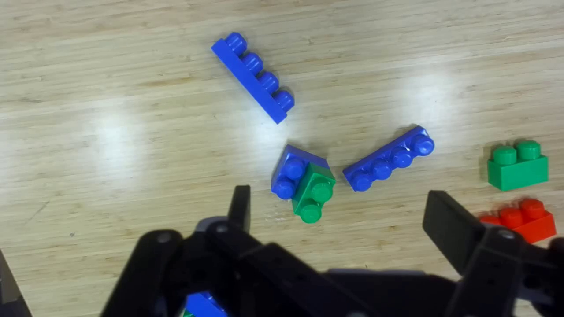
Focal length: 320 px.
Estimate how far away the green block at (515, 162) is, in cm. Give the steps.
Real span ≈ 6.4 cm
Opposite edges: (512, 146), (522, 187)
Apparent span = √((522 − 512)² + (187 − 146)²) = 42 px
Distance from the camera = focal length × real span ÷ apparent span = 320 × 6.4 ÷ 42 = 48.8 cm
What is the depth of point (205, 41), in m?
0.423
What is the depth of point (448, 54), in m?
0.438
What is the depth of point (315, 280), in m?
0.084
